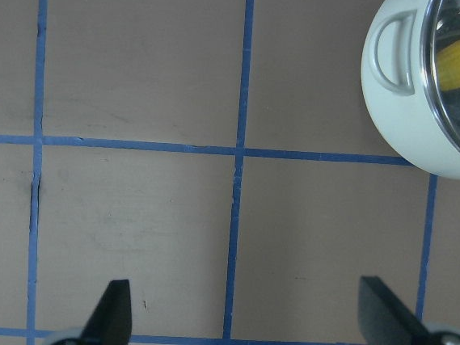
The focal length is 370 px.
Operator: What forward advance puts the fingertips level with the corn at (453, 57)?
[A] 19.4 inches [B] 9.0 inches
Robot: [B]
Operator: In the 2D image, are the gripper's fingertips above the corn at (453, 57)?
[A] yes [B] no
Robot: [B]
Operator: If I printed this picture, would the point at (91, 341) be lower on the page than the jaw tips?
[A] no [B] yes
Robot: [B]
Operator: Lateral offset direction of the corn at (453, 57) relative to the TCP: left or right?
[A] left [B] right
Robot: [B]
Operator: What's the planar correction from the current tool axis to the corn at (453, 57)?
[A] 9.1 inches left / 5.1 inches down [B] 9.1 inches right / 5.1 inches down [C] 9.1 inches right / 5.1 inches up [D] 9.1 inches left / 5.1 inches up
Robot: [C]
